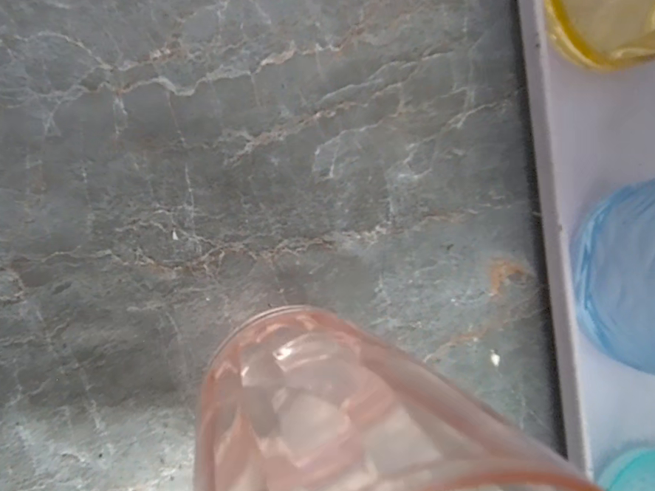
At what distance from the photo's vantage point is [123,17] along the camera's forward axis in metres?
0.14

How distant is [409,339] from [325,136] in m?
0.07

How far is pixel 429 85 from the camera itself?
0.620 ft

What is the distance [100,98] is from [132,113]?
11mm

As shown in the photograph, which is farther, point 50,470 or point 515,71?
point 515,71

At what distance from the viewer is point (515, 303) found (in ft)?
0.66

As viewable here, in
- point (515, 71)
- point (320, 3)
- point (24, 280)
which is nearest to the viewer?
point (24, 280)

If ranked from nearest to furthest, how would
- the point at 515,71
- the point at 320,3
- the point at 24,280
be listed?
the point at 24,280 → the point at 320,3 → the point at 515,71

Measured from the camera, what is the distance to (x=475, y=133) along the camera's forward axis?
0.20 m

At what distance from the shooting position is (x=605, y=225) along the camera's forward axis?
20.0cm

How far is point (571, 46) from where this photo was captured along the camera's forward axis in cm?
20.3

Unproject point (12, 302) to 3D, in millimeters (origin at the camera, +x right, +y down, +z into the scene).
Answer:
(-93, 16, 130)

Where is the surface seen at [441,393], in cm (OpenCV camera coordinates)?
(3.7, 4.9, 18.8)

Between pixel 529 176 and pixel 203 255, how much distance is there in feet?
0.41

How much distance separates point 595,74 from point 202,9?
0.15m

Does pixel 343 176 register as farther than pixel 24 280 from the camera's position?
Yes

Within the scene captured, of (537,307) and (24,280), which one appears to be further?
(537,307)

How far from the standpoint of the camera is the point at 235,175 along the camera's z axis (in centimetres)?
15.9

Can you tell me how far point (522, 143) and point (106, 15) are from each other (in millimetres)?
153

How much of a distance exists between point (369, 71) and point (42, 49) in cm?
10.8

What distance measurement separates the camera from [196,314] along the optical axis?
0.504 ft

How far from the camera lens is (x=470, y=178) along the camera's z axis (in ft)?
0.64

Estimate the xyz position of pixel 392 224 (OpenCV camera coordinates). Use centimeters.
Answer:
(2.0, -0.6, 18.2)
